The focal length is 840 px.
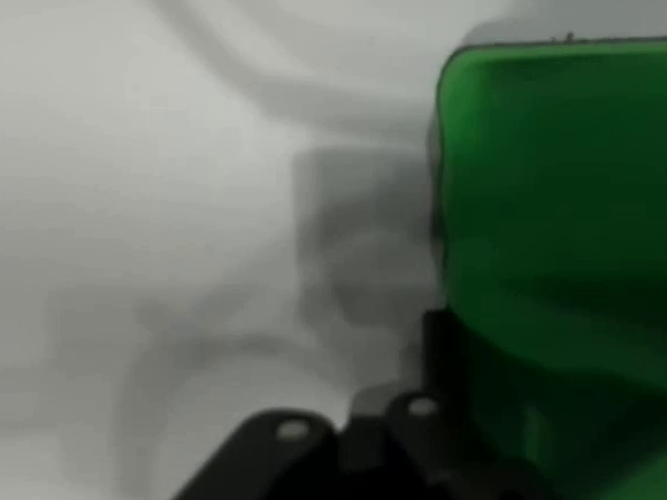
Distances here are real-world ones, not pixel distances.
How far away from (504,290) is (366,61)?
0.05 m

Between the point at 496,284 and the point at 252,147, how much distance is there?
0.05 meters

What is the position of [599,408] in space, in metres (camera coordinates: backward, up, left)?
(-0.158, -0.031, -0.051)

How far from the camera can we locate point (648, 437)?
160mm

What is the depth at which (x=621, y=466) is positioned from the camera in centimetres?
16.2

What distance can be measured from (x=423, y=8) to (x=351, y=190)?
36 millimetres

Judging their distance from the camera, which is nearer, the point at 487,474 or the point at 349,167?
the point at 487,474

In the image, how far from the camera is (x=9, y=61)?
0.16 m

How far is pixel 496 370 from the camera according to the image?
0.16m

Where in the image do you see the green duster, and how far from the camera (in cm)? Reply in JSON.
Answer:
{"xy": [597, 156], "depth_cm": 14.3}

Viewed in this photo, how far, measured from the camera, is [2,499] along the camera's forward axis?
0.628 ft

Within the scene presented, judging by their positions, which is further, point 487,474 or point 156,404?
point 156,404

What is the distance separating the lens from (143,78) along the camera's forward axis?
15.9cm

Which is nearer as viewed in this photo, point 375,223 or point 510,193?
point 510,193

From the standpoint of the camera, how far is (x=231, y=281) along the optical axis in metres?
0.17

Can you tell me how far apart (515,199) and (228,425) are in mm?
80

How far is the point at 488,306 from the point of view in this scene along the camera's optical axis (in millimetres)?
152

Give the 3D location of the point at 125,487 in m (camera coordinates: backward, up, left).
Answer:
(-0.189, -0.052, 0.045)
